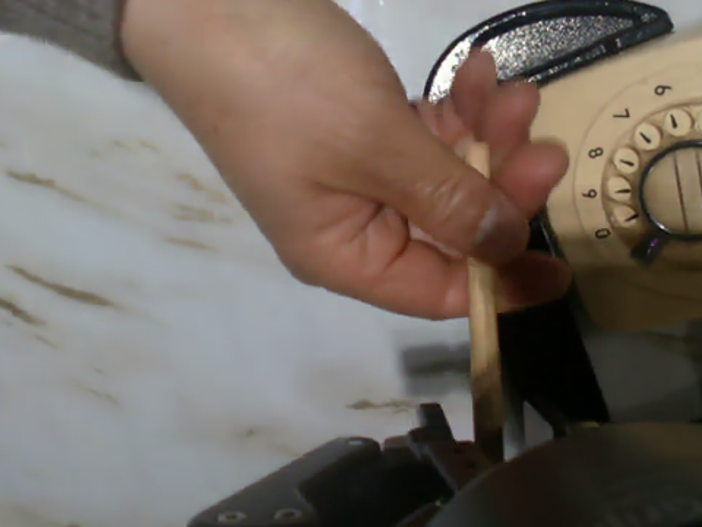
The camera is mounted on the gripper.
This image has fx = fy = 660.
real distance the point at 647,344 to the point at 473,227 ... 25.9 cm.
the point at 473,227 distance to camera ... 17.9 cm.
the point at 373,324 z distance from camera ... 40.4 cm.
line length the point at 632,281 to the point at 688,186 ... 5.7 cm.
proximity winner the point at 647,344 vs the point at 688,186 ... The point at 688,186.
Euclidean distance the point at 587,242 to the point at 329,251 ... 19.1 cm.
